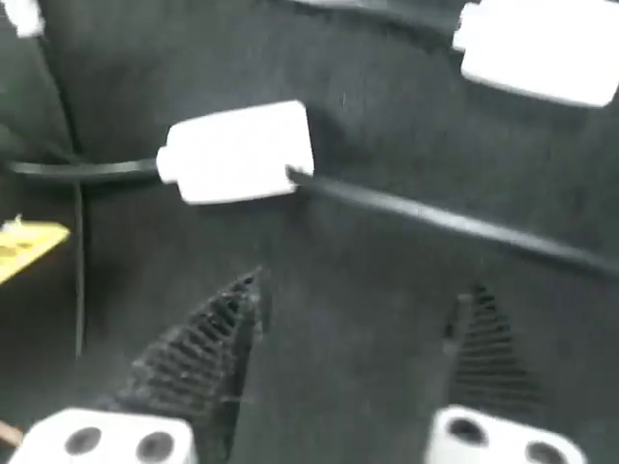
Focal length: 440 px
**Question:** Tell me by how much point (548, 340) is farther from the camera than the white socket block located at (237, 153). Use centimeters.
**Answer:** Roughly 5.3 cm

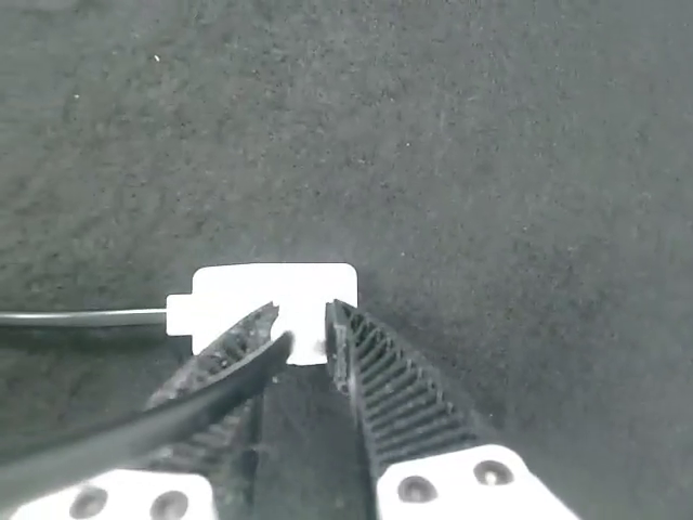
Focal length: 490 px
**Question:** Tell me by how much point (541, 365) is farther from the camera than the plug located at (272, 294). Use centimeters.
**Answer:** Roughly 4.7 cm

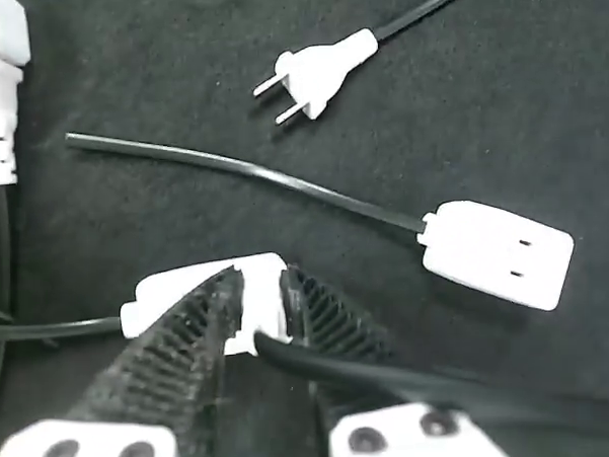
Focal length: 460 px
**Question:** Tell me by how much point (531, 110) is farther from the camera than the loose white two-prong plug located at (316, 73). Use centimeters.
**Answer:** Roughly 3.1 cm

